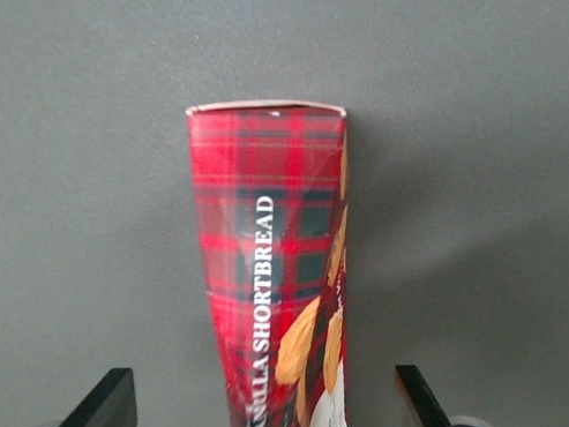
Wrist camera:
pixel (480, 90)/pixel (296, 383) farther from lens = Pixel (480, 90)
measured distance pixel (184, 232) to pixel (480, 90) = 0.155 meters
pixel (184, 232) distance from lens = 0.226 meters
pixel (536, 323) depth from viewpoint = 0.219 meters
